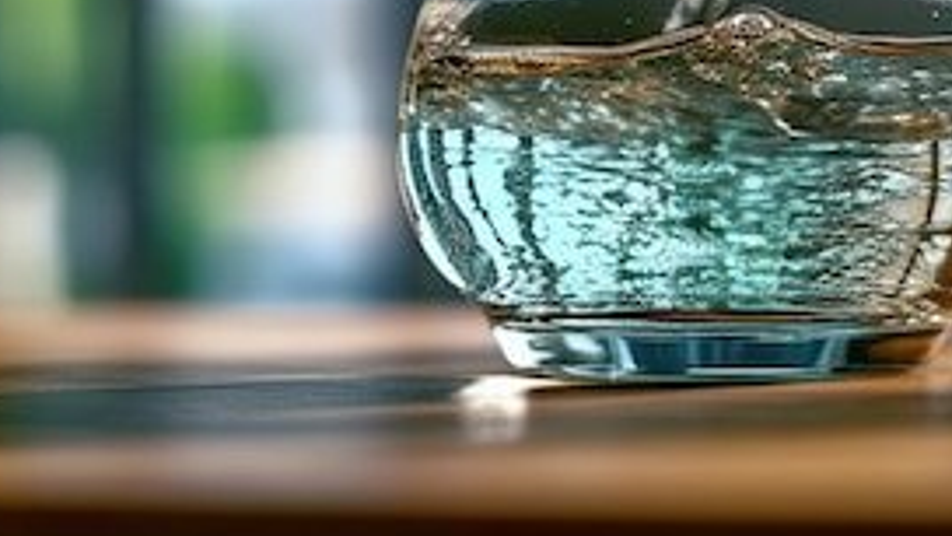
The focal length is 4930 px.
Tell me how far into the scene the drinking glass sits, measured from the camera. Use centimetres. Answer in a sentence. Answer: The scene depth at the drinking glass is 71.8 centimetres.
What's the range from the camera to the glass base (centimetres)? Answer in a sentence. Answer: The depth of the glass base is 72.6 centimetres.
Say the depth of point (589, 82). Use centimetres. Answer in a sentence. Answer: The z-distance from the camera to point (589, 82) is 72.4 centimetres.
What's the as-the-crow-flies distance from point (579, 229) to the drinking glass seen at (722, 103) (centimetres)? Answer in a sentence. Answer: Point (579, 229) and the drinking glass seen at (722, 103) sit about 2.8 centimetres from each other.
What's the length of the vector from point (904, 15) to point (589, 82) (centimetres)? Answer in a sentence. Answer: The estimated distance from point (589, 82) to point (904, 15) is 4.9 centimetres.
